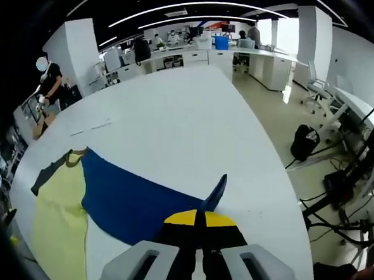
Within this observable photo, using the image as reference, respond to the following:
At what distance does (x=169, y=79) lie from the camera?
0.653 m

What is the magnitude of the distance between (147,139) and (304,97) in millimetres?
3135

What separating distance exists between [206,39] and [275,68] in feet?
4.457

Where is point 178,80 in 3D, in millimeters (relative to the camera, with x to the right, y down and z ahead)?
(-44, -292, 613)

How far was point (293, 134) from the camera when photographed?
4.173 ft

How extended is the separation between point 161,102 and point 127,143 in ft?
0.666

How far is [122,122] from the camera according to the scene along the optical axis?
405mm

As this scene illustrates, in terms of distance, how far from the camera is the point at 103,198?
210mm

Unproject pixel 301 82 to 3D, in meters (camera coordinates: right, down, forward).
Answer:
(2.850, -1.553, 2.241)

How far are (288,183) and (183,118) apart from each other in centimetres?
29.6

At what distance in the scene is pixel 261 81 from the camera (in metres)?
2.365

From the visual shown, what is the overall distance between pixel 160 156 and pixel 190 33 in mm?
5602

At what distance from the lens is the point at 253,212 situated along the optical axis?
16.1 centimetres

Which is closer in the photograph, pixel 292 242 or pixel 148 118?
pixel 292 242

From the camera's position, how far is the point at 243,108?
36.1cm

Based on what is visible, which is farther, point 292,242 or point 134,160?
point 134,160

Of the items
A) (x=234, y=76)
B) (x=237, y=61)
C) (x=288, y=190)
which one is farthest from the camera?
(x=237, y=61)

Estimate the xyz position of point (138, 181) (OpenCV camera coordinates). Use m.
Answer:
(-0.091, 0.077, 0.232)

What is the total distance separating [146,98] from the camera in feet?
1.683

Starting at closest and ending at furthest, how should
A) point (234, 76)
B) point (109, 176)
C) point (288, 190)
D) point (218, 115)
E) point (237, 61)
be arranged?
point (288, 190) < point (109, 176) < point (218, 115) < point (234, 76) < point (237, 61)

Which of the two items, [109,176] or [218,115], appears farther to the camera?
[218,115]

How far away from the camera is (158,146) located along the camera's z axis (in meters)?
0.296

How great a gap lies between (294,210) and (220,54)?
2.252 metres
